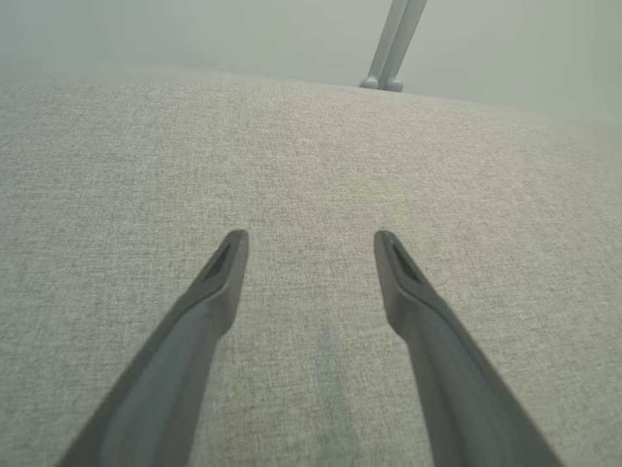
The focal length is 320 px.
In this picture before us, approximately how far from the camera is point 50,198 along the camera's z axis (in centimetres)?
15.6

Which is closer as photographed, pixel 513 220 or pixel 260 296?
pixel 260 296

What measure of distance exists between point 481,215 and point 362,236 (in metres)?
0.092

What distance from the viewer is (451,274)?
0.580 ft

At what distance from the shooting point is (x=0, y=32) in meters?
0.433

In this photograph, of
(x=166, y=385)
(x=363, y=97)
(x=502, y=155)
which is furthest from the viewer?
(x=363, y=97)

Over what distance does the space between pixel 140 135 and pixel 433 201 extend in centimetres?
19.9

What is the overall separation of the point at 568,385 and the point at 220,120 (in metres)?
0.259

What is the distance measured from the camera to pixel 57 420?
0.341 ft

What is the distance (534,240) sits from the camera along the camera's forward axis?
0.207 m

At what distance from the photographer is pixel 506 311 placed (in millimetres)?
170

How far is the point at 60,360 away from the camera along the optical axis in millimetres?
114

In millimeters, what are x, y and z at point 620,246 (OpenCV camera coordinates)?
(224, 9, 225)

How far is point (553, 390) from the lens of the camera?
0.149 metres

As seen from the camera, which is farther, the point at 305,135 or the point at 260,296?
the point at 305,135

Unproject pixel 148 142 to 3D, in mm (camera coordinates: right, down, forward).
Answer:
(-105, -59, 197)

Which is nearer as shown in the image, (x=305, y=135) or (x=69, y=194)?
(x=69, y=194)

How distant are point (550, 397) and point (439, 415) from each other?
0.128 m

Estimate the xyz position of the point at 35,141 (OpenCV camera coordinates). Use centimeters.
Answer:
(-16.9, -5.6, 18.0)

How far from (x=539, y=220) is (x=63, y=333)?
0.283 meters

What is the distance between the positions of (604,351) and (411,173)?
0.488 feet

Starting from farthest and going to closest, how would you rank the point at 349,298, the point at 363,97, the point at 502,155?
the point at 363,97, the point at 502,155, the point at 349,298

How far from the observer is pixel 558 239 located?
0.214m
